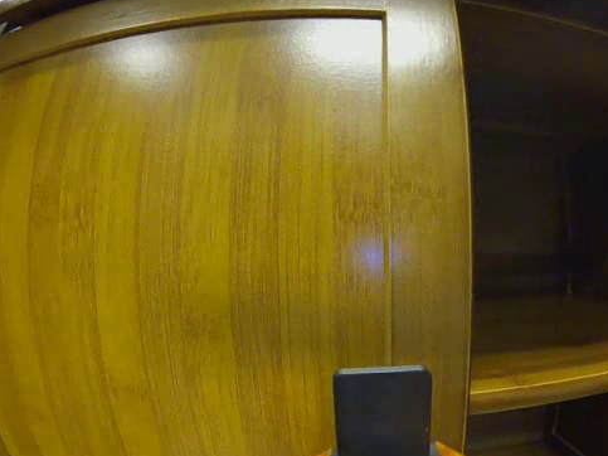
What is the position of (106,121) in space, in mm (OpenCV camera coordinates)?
(-90, -55, 160)

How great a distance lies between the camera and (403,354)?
0.494ft

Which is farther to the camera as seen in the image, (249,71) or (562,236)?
(562,236)

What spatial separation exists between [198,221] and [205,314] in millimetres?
42

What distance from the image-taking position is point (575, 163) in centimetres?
45.2

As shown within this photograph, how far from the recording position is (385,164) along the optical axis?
6.15 inches

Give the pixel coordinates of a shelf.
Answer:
(596, 358)

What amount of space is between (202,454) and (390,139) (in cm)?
17.5

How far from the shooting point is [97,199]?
0.159 meters

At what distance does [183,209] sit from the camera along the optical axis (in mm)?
158

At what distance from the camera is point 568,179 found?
1.506ft

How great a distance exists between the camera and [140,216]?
0.158 meters

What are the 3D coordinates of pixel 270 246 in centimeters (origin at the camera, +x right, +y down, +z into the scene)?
(-1.3, 0.8, 15.6)

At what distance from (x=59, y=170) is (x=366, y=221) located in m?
0.141

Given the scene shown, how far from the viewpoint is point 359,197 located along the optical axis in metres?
0.156

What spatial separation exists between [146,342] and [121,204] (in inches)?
2.56

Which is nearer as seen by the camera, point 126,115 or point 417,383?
point 417,383

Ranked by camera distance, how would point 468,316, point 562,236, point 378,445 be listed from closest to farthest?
1. point 378,445
2. point 468,316
3. point 562,236
